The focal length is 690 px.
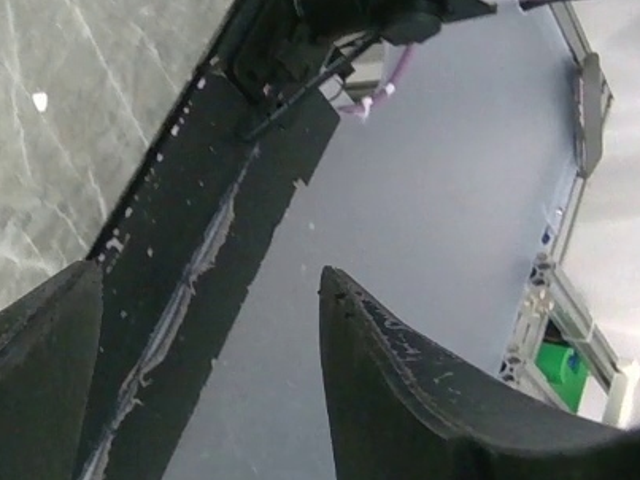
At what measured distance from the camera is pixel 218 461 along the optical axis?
1.559ft

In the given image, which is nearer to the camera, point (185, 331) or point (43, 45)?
point (43, 45)

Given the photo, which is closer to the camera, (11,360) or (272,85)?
(11,360)

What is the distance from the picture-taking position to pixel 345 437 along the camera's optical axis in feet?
0.347

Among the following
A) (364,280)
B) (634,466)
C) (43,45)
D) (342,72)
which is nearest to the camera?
(634,466)

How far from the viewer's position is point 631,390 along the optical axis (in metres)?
0.962

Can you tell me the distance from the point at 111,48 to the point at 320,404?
12.48 inches

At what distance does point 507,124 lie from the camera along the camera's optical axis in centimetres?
76.2

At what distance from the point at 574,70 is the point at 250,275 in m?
0.593

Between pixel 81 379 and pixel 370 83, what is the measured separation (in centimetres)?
48.0

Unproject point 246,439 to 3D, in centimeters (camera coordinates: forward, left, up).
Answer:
(49.5, 5.3, -14.2)

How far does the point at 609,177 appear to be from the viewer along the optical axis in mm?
1463

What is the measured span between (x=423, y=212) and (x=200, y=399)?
288 millimetres

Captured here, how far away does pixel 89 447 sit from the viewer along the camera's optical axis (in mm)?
397

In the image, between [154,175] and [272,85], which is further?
[272,85]

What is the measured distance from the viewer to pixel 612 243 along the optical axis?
1705 mm

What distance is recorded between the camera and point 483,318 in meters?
0.748

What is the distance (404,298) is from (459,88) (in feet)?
0.704

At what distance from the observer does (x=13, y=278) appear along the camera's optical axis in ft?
1.164

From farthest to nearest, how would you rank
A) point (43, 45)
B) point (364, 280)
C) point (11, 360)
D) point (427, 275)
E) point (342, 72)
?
point (427, 275)
point (364, 280)
point (342, 72)
point (43, 45)
point (11, 360)

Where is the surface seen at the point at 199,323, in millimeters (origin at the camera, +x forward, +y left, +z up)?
(450, 81, -55)

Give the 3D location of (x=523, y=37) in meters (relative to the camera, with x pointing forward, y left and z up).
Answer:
(0.779, -0.223, 0.225)

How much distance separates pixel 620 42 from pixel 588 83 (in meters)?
0.263
